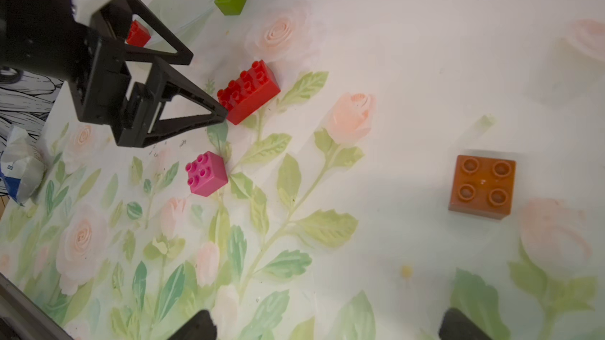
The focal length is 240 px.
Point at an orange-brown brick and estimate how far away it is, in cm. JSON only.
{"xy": [485, 175], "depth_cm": 14.8}
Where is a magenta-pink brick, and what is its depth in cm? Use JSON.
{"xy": [207, 174], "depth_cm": 24.1}
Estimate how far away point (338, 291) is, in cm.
18.4
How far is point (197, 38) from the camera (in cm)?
35.2
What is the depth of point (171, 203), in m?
0.283
